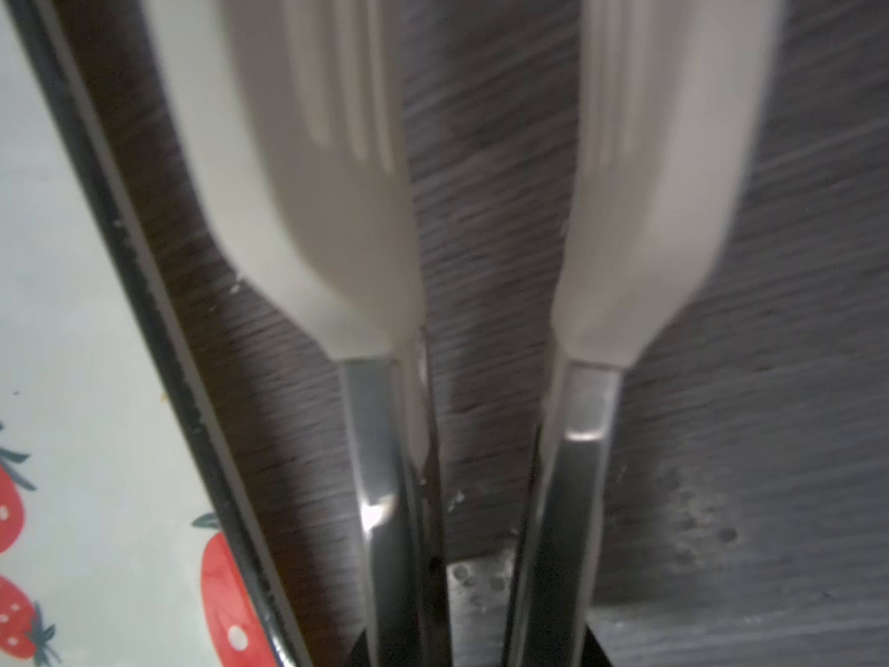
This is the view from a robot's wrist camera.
> How far is the strawberry-printed tray at 100,602 laterally from where the fingertips are? Give it in inches. Positive means left.
4.6
> What is the forward (approach-axis) distance from the jaw tips to the strawberry-printed tray at 100,602? Give it in inches.
1.0
